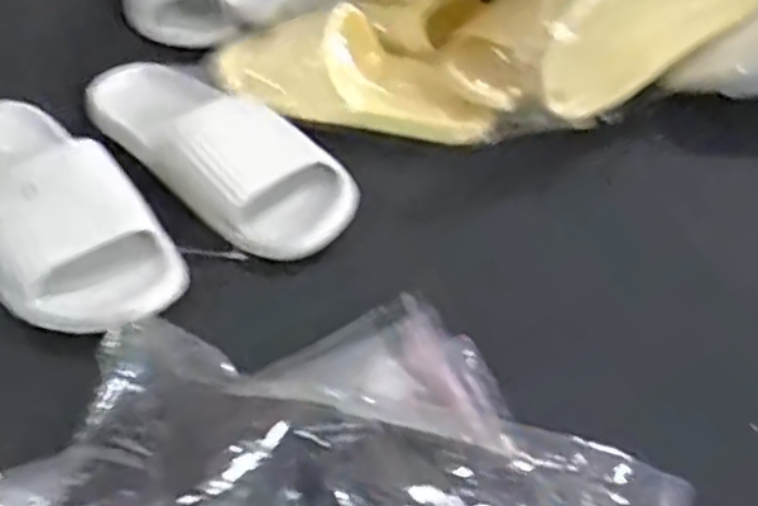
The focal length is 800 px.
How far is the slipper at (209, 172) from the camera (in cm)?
65.6
